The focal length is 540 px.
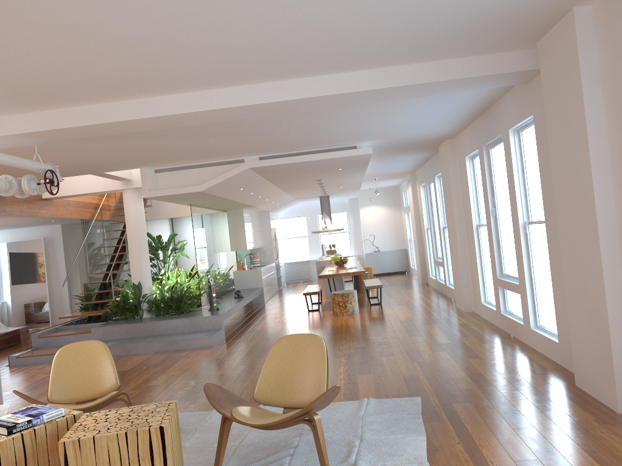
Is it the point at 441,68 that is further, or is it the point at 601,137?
the point at 441,68

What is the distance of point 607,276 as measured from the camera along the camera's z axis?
12.1ft

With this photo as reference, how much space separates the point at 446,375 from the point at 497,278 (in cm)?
221

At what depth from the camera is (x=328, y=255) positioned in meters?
14.9

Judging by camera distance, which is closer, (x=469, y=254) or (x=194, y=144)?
(x=194, y=144)

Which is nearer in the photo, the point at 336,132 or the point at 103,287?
the point at 336,132

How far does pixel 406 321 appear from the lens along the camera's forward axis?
8150 mm

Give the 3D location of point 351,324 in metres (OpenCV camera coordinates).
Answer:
(0.63, 1.43, 8.41)

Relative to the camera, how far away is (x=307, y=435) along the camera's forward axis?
386 centimetres

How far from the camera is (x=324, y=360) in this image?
367cm

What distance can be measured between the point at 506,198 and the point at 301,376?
378cm

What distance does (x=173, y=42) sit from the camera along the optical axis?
3.54 metres

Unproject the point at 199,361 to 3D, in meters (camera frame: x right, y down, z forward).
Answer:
(-1.42, 1.64, 6.88)

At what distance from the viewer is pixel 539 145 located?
4919 millimetres

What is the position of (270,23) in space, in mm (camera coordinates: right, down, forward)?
(-255, -1325, 3400)

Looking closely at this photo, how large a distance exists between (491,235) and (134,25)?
5102 millimetres

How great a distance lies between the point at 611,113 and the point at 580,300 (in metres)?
1.41

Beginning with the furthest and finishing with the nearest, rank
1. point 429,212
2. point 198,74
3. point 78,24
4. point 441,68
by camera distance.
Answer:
point 429,212 → point 441,68 → point 198,74 → point 78,24

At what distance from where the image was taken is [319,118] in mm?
5867

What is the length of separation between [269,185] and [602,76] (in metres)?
7.30

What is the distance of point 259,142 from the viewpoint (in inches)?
272

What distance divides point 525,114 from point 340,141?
2862 mm

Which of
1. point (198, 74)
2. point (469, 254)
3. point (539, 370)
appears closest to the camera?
point (198, 74)
